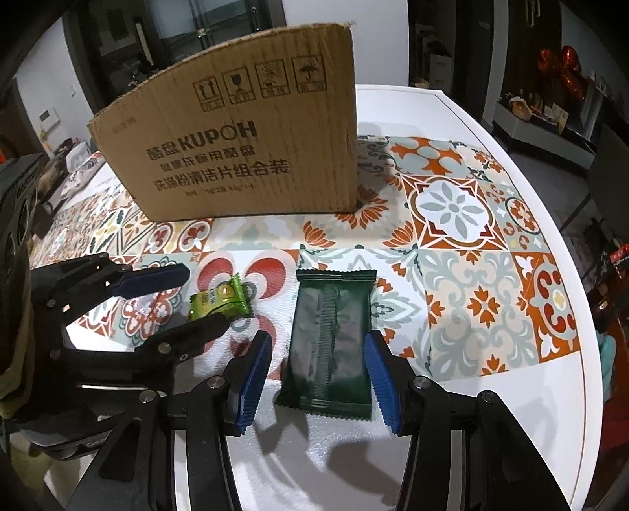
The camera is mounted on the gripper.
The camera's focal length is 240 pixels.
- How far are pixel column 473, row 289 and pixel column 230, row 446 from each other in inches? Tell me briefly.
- Around 7.8 inches.
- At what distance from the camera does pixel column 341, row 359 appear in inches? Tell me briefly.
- Looks like 5.4 inches.
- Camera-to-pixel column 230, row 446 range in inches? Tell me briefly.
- Approximately 4.5 inches.
